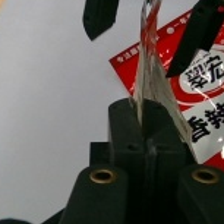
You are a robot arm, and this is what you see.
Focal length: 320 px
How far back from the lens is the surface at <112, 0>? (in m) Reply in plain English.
About 0.165 m from the camera.
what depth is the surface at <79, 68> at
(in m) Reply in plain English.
Looks like 0.403 m.
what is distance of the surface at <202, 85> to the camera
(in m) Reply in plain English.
Its depth is about 0.339 m.
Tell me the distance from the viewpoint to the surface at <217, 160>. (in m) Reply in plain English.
Estimated at 0.293 m.
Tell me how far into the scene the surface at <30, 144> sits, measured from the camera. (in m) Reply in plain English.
The camera is 0.381 m from the surface at <30, 144>.
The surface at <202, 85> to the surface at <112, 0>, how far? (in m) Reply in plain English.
About 0.201 m, straight-line.
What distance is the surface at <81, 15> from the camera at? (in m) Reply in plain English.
0.441 m.
